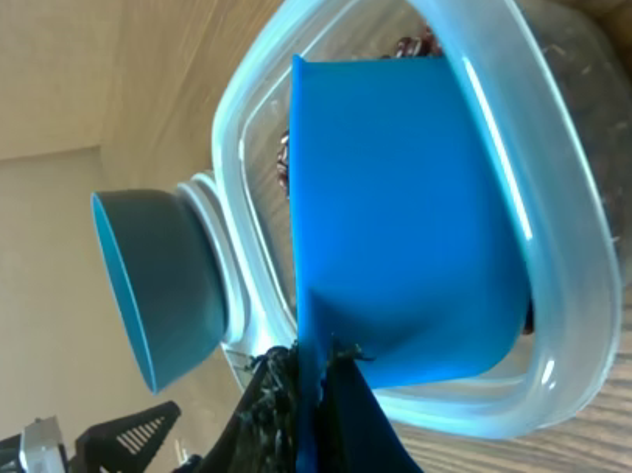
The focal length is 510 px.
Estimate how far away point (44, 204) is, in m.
1.09
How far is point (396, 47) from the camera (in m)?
0.15
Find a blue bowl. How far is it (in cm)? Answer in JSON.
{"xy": [159, 260], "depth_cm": 34.5}
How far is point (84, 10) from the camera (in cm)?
60.4
